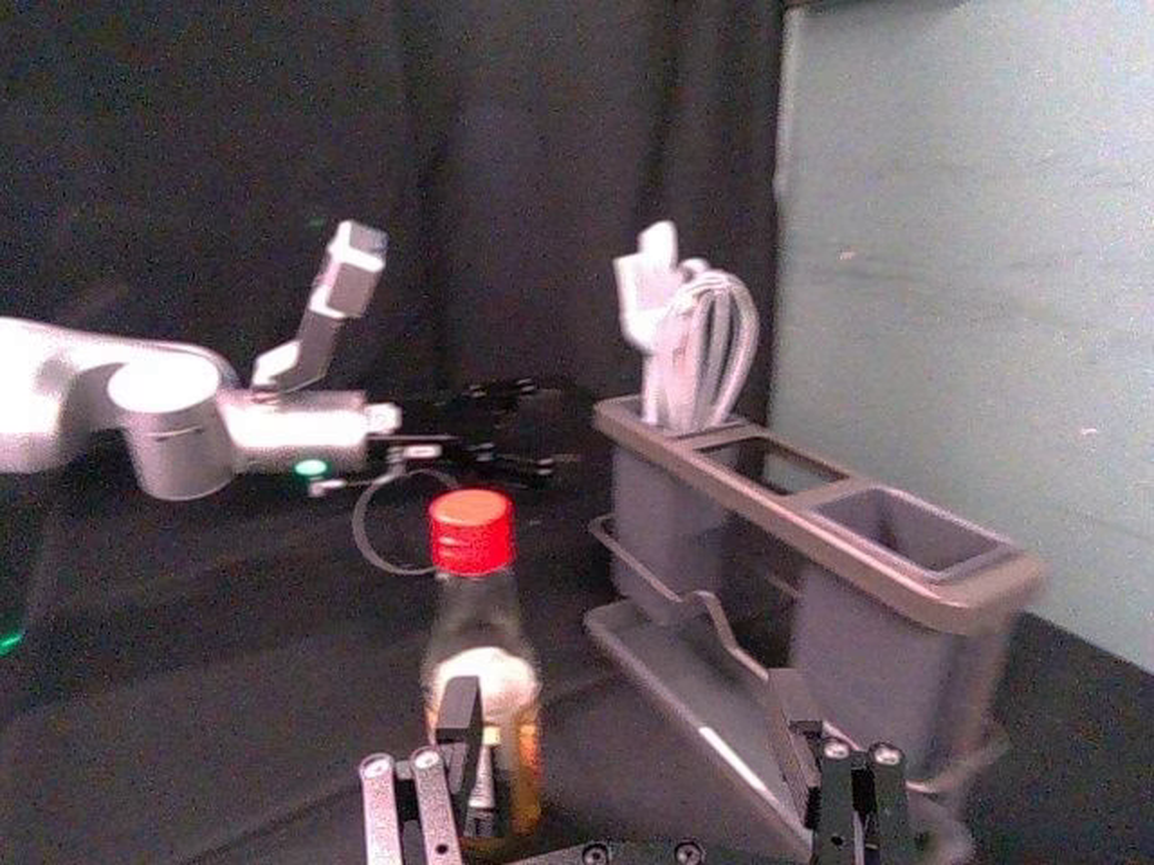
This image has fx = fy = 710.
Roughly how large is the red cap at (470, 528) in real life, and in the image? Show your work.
Real size ≈ 3.4 cm
Opposite edges: (469, 491), (473, 575)
Apparent size = √((473 − 469)² + (575 − 491)²) = 84 px
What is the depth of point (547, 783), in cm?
36.5
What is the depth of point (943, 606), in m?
0.232
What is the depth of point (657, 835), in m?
0.336
